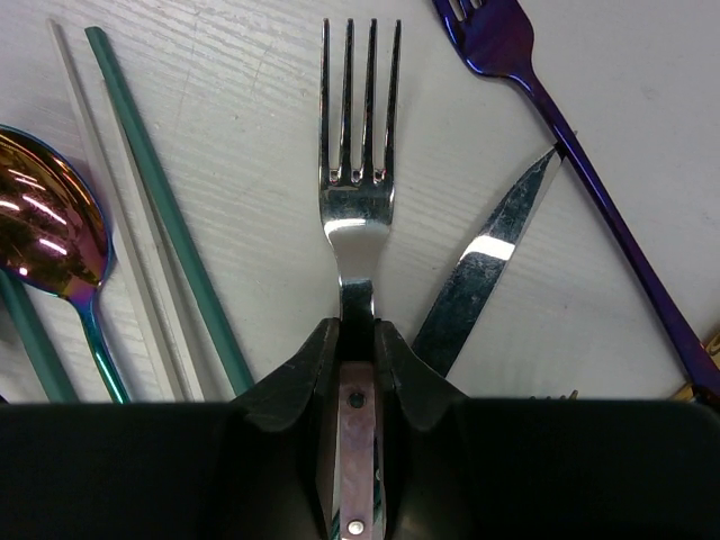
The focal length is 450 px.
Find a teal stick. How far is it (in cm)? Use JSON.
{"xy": [149, 163], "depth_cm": 13.3}
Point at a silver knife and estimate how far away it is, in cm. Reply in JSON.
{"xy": [468, 287], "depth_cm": 15.0}
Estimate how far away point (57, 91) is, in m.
0.128
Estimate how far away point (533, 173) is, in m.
0.144
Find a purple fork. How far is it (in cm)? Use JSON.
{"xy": [491, 34], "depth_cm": 13.4}
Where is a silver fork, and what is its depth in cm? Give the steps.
Location: (356, 196)
Opposite edges: (319, 187), (393, 190)
Size in pixels = √((393 - 319)² + (190 - 187)²) = 74 px
Real size ≈ 2.3 cm
Depth = focal length · real size / size in pixels = 450 · 2.3 / 74 = 14.0 cm
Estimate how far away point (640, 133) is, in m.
0.147
